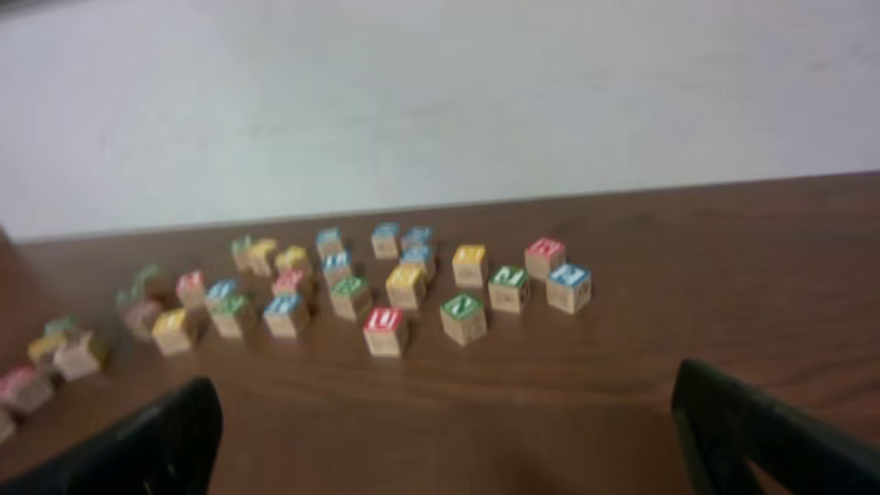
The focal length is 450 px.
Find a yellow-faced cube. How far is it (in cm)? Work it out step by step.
Pixel: (469, 261)
Edge pixels: (470, 245), (470, 286)
Size in the image = 286 - 245 = 41 px
Physical size ≈ 4.3 cm
Depth = focal length · physical size / size in the image = 450 · 4.3 / 41 = 47.2 cm
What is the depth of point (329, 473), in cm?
31.0
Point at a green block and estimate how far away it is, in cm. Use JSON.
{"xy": [462, 304], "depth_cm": 39.7}
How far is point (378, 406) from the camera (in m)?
0.35
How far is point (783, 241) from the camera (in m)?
0.44
